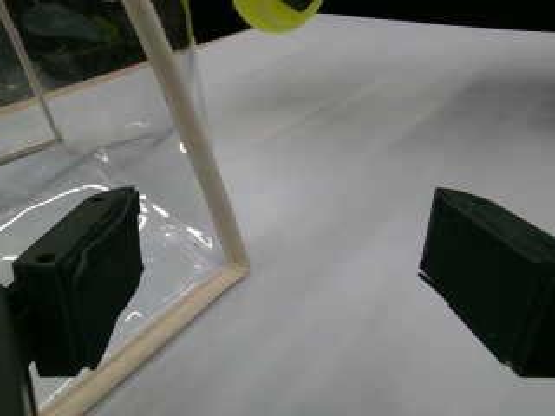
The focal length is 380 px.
Query: Could you figure out which of the spot at pixel (271, 165) and the spot at pixel (195, 333) is farther away?
[A] the spot at pixel (195, 333) [B] the spot at pixel (271, 165)
Result: B
Query: Of the spot at pixel (488, 377) and the spot at pixel (545, 371), which one is farther from the camera?
[A] the spot at pixel (488, 377) [B] the spot at pixel (545, 371)
Result: A
Query: camera to the spot at pixel (80, 278) distance pls
[A] 123 mm [B] 70 mm [C] 39 mm
Result: B
Query: For the spot at pixel (415, 25) and the spot at pixel (91, 155), which is farther from the camera?
[A] the spot at pixel (415, 25) [B] the spot at pixel (91, 155)
Result: A
